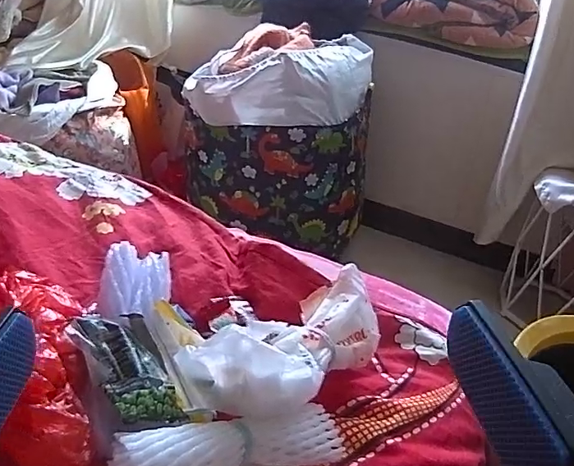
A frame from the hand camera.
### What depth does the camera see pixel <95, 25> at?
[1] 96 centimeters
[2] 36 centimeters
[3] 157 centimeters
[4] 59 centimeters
[3] 157 centimeters

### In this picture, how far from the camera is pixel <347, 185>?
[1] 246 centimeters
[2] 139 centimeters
[2] 139 centimeters

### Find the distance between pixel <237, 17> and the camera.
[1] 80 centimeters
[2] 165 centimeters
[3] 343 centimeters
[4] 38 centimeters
[2] 165 centimeters

